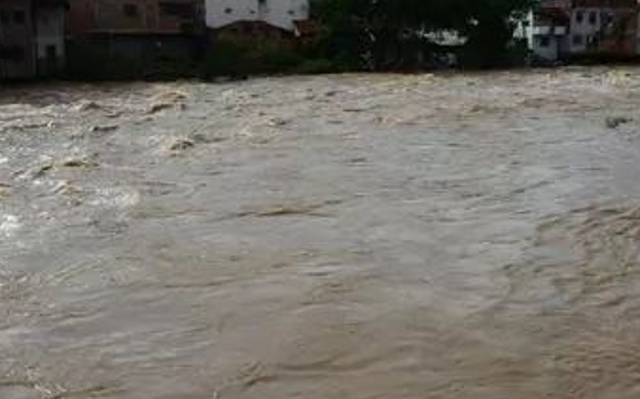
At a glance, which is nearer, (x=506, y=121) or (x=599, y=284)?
(x=599, y=284)

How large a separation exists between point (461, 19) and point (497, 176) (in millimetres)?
41836

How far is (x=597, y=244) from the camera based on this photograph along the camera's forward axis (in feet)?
32.5

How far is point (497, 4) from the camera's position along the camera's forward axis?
5420 centimetres

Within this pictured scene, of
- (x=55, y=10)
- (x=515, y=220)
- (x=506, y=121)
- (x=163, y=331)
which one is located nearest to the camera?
(x=163, y=331)

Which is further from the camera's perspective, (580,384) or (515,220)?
(515,220)

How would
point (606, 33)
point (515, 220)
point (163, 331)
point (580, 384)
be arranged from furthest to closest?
point (606, 33) > point (515, 220) > point (163, 331) > point (580, 384)

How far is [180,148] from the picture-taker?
20.0 metres

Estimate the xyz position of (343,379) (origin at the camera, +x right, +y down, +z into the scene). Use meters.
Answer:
(0.19, 1.37, 6.36)

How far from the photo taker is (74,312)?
26.4 feet

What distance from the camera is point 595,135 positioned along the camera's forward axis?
69.6 feet

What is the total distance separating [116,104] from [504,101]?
15.7 metres

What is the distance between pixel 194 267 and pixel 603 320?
4.55 meters

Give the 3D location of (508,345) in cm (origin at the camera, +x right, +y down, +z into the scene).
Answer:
(158, 121, 687)

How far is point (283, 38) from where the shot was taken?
56638mm

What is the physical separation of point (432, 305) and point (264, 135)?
15.1 m

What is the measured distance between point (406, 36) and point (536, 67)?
33.4 feet

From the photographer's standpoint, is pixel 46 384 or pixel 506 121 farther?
pixel 506 121

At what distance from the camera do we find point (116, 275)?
30.6 feet

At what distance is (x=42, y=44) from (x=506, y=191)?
126 ft

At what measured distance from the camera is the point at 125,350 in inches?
278

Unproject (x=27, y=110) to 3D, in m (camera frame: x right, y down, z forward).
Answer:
(-11.06, -3.40, 31.50)

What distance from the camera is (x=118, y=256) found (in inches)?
397
